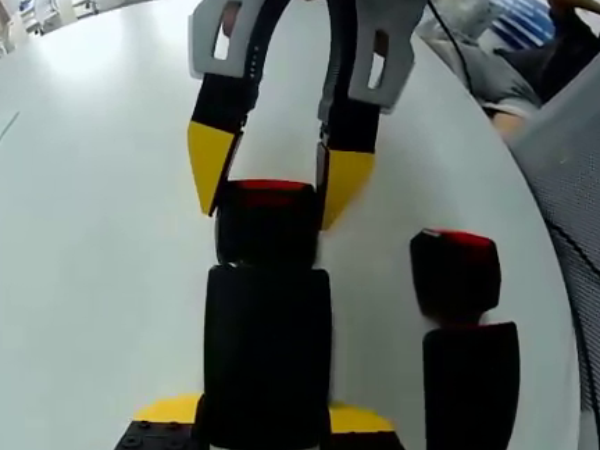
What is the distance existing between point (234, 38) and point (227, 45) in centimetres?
23.4

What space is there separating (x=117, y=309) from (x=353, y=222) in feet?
0.45

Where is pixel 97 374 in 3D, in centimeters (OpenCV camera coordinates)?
(-9.5, 7.0, 10.2)

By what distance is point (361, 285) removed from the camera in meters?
0.15

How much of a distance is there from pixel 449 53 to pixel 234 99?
1.14 metres

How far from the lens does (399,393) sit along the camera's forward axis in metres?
0.12

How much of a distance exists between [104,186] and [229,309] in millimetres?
129

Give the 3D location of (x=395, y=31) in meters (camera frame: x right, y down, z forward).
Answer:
(0.044, -0.084, 0.103)

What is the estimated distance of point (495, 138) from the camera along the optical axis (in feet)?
0.89

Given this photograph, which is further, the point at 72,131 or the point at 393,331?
the point at 72,131

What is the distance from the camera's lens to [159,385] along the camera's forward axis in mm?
107

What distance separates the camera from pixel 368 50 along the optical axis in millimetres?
110

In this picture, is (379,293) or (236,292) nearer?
(236,292)

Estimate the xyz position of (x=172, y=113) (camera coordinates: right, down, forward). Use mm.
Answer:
(-97, -92, 207)

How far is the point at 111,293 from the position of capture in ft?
0.41

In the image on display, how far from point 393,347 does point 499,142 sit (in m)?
0.27

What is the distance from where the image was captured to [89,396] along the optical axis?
95 millimetres

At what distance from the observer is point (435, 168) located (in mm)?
214

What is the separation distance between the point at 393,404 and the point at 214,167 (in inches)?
5.60

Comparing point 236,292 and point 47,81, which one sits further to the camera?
point 47,81

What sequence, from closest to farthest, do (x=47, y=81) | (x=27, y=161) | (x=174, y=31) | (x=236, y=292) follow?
(x=236, y=292) → (x=27, y=161) → (x=47, y=81) → (x=174, y=31)

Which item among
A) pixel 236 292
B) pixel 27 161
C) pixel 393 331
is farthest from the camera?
pixel 27 161

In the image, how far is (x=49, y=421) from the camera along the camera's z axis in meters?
0.08
